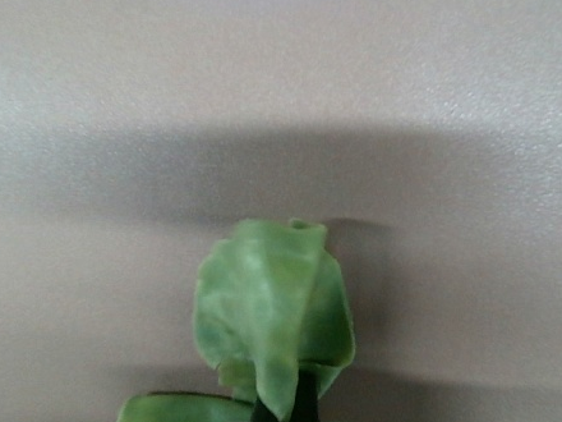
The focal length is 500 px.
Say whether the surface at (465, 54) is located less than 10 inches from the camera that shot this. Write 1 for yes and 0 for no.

1

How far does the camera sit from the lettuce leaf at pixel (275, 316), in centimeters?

13.8 centimeters.

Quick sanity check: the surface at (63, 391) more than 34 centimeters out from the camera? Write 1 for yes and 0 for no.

0

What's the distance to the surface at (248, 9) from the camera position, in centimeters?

15.2 centimeters.

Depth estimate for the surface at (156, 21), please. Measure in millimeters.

160 millimeters.

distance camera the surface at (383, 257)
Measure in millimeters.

149 millimeters.

